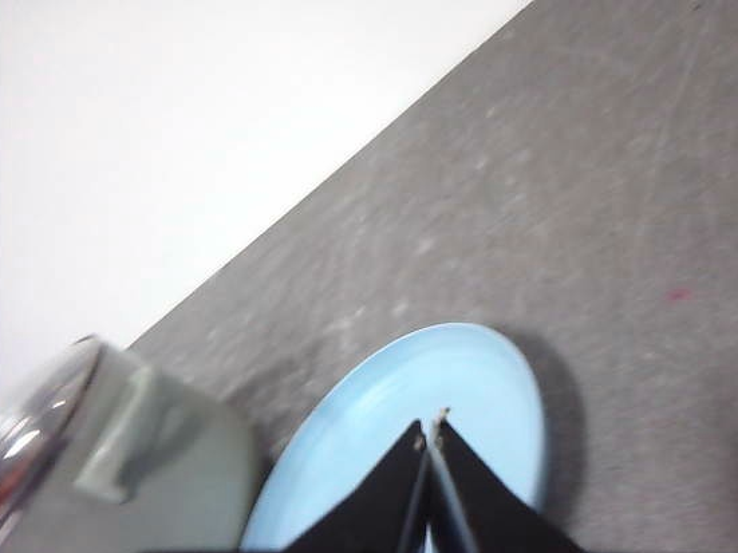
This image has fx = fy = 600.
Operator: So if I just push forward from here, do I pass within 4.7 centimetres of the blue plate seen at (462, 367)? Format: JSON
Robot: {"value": false}
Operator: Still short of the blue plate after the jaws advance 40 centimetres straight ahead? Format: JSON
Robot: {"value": false}
